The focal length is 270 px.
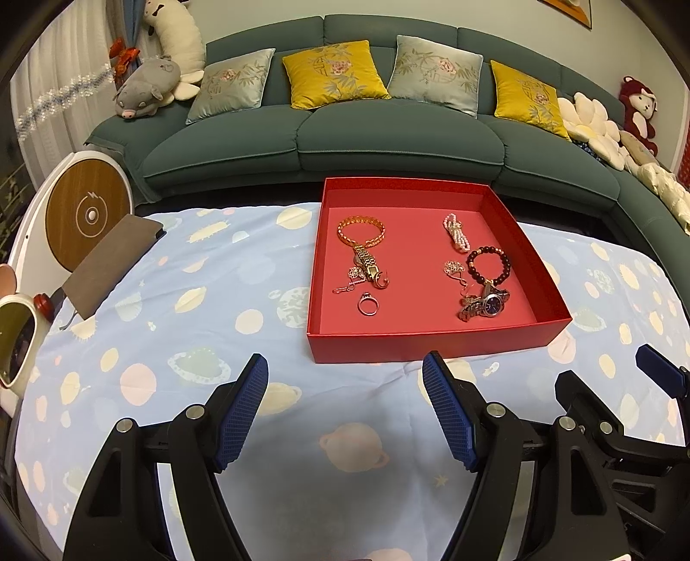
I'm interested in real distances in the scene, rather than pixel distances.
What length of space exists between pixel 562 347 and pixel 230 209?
1.634 ft

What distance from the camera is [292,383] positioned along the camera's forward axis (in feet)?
0.698

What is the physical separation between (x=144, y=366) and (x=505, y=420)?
12.05 inches

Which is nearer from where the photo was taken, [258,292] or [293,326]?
[293,326]

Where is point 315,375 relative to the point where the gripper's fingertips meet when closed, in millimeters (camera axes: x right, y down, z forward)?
(-26, 37, 87)

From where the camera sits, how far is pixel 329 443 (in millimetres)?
180

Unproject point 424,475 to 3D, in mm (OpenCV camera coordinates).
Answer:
(59, 139, 159)

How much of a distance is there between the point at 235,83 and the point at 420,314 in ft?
4.217

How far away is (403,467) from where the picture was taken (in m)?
0.165

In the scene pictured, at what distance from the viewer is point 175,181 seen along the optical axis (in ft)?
2.759

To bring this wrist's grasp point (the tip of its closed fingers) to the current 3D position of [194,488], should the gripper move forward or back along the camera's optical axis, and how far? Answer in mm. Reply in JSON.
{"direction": "back", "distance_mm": 89}

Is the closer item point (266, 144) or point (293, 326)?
point (293, 326)

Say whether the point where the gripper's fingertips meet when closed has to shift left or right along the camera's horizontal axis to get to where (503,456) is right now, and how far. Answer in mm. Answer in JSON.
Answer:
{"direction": "right", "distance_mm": 42}

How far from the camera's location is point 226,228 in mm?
350

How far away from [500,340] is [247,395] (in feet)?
0.657

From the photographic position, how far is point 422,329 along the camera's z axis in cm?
24.3

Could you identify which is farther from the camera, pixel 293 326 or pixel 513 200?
pixel 513 200

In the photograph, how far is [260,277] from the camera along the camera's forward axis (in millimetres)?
290

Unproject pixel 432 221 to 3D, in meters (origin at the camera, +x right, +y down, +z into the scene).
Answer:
(0.120, -0.096, 0.352)

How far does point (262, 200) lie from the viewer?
112.2 centimetres

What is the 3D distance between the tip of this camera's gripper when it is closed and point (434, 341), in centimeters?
9.2

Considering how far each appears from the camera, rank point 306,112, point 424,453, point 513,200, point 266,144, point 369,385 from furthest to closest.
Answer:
point 513,200, point 306,112, point 266,144, point 369,385, point 424,453

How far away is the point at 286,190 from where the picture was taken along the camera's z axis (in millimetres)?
1109

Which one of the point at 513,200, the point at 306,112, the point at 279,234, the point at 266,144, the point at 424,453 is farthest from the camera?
the point at 513,200

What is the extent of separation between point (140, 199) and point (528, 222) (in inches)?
71.29

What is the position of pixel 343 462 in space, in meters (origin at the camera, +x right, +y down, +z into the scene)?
(-0.003, 0.129, 0.170)

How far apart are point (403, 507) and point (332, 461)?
6.5cm
